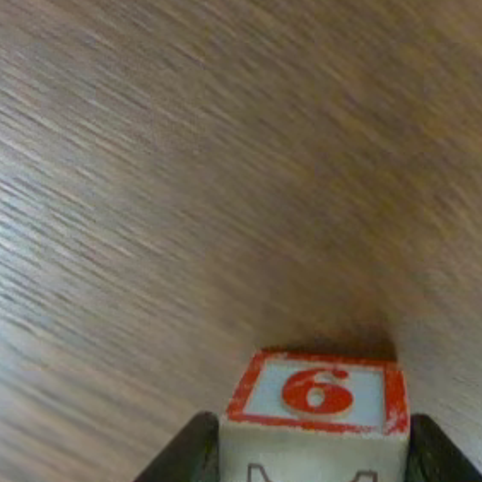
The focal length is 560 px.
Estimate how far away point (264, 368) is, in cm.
10.3
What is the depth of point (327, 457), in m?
0.082
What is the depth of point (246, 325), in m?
0.112
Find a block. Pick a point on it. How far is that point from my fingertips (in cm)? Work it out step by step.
Where the fingertips would meet: at (308, 443), depth ≈ 9.5 cm
Block: at (317, 419), depth ≈ 8.5 cm
Ahead = object depth - fingertip depth = 8.5 - 9.5 = -1.0 cm
Right of the fingertips ≈ 0.1 cm
Down from the fingertips ≈ -0.7 cm
Distance = √(ahead² + right² + down²) = √((-1.0)² + 0.1² + (-0.7)²) = 1.2 cm
